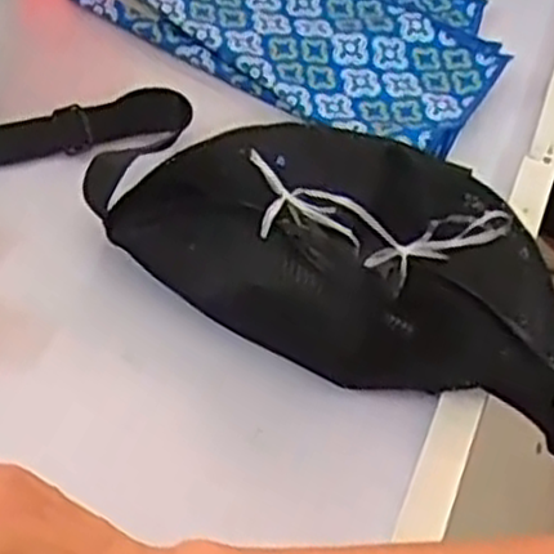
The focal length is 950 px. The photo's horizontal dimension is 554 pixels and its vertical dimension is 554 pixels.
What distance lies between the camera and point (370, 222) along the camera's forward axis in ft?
1.783

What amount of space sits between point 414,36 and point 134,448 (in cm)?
36.5

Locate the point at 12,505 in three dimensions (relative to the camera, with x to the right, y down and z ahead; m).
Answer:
(-0.084, 0.072, 0.308)

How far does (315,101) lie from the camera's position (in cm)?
64.8

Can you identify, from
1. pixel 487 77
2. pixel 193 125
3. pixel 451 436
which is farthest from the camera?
pixel 487 77

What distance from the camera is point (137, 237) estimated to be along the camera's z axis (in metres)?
0.546

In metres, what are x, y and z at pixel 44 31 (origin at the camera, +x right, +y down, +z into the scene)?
(-0.159, -0.168, 0.636)

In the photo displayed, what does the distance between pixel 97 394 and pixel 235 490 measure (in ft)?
0.301

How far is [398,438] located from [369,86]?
25.9 centimetres

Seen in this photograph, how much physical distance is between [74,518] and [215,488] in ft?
0.687

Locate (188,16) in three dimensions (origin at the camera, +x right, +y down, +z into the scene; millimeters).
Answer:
(-63, -185, 662)

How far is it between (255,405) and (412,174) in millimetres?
168

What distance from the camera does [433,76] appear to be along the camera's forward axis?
68.2 centimetres

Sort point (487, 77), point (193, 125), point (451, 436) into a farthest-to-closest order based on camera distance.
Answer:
1. point (487, 77)
2. point (193, 125)
3. point (451, 436)

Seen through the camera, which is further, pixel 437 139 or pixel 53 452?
pixel 437 139

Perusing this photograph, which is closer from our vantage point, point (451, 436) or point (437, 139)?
point (451, 436)

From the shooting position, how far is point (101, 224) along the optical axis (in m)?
0.555

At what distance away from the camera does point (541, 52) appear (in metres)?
0.913

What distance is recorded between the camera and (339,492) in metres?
0.527

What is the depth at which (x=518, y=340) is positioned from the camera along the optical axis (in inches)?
21.00

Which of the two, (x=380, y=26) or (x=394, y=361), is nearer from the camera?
(x=394, y=361)

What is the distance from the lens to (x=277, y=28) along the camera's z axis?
0.683 metres

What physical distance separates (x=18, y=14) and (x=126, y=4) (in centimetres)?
8.4
